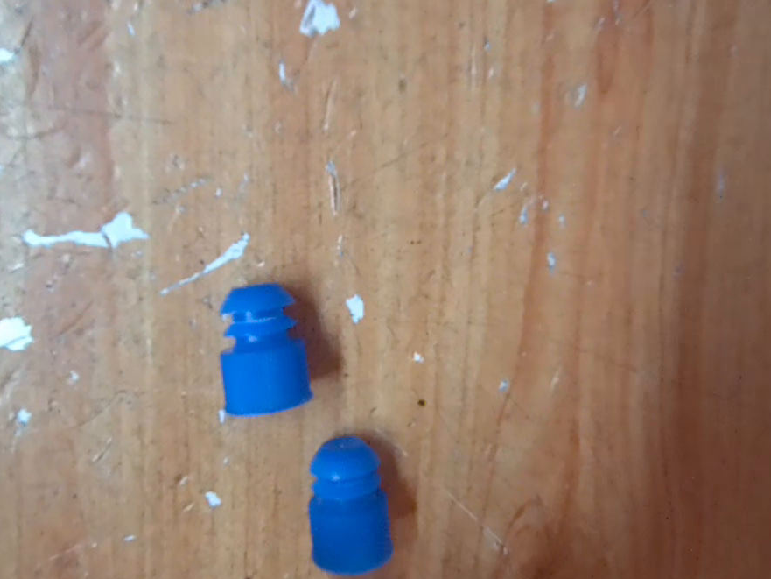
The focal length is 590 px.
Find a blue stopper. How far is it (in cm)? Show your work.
Position in the image: (351, 507)
Edge pixels: (308, 509), (387, 502)
Size in pixels = sqrt((387 - 308)^2 + (509 - 502)^2) = 79 px
Real size ≈ 1.6 cm
Depth = focal length * real size / size in pixels = 590 * 1.6 / 79 = 11.9 cm
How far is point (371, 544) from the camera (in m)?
0.11
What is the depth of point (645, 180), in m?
0.12
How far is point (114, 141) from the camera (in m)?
0.11
